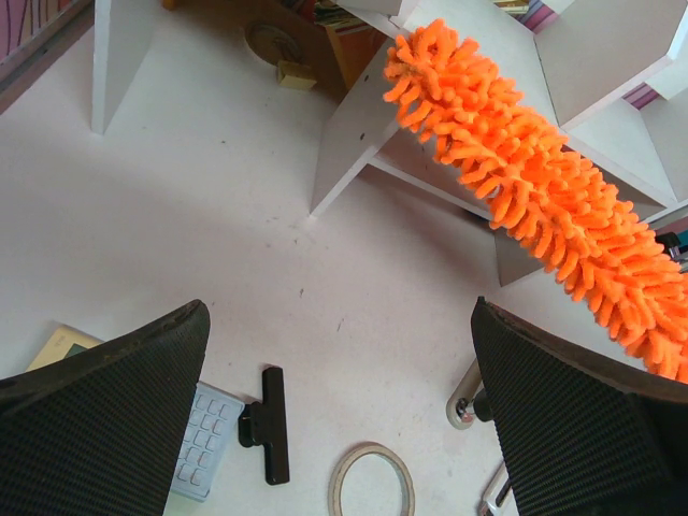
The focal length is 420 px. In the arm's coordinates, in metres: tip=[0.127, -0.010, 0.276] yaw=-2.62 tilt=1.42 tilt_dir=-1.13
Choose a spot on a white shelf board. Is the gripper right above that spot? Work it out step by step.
White shelf board: at (598, 51)
Going straight down, the gripper lands at: (185, 419)
Offset right in the picture ≈ 0.240 m
Offset up in the picture ≈ 0.282 m
Picture right, in the arm's axes = (cos(yaw), sin(yaw)) = (cos(-2.62), sin(-2.62)) = (-0.867, -0.498)
Picture up, in the arm's axes = (-sin(yaw), cos(yaw)) = (0.498, -0.867)
Move = offset right * picture right + offset up * picture up = 0.240 * (-0.867, -0.498) + 0.282 * (0.498, -0.867) = (-0.068, -0.364) m
New position = tip + move = (0.127, -0.010) + (-0.068, -0.364) = (0.059, -0.374) m
Length of the move = sqrt((-0.068)^2 + (-0.364)^2) = 0.370 m
Lined up (within 0.02 m)? 0.370 >= 0.02, so no
